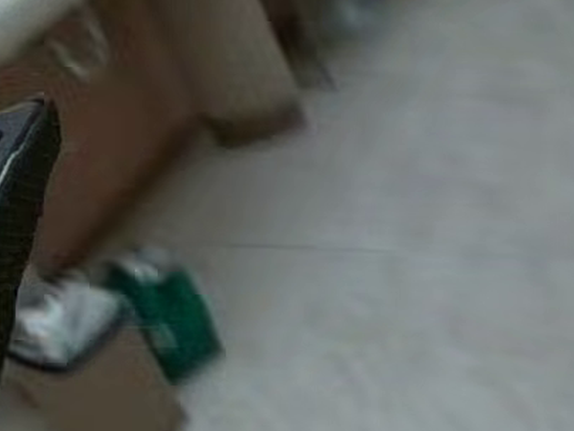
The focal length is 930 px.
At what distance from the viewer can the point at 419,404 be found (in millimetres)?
1558

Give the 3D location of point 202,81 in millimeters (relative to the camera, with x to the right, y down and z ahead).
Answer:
(-209, -340, 2338)

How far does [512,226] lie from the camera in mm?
1825

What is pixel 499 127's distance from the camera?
83.17 inches

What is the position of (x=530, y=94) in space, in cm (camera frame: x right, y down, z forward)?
(58.1, -29.0, 217.6)

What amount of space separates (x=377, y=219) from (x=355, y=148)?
0.309 m

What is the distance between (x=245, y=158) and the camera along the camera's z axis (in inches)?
95.05

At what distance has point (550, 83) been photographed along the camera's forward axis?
2.179 meters

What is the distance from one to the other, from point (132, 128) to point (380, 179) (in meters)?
0.680

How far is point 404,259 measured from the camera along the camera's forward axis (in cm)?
186.9

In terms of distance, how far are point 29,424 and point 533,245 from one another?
1.075m

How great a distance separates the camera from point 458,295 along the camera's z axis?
1.728 meters

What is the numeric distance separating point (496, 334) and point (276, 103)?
3.215ft

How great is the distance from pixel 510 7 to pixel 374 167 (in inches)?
28.70

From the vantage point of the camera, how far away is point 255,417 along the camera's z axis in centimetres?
168.8

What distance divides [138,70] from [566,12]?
3.724 ft

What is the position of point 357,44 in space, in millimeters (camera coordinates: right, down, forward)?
(209, -501, 2686)

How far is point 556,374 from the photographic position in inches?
58.98
